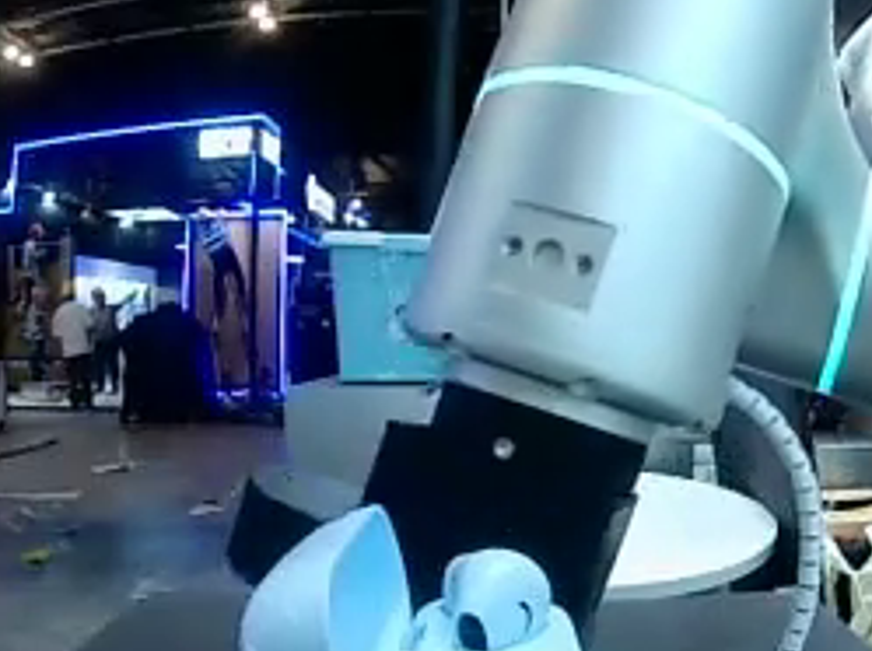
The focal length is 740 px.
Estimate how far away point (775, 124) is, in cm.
17.8
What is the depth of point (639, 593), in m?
0.805
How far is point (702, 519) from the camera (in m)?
1.099
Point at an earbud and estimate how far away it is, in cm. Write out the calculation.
Location: (499, 600)
Opposite edges: (481, 550), (513, 646)
Apparent size = sqrt((513 - 481)**2 + (646 - 550)**2) = 101 px
Real size ~ 1.4 cm
Distance = focal length * real size / apparent size = 740 * 1.4 / 101 = 10.3 cm
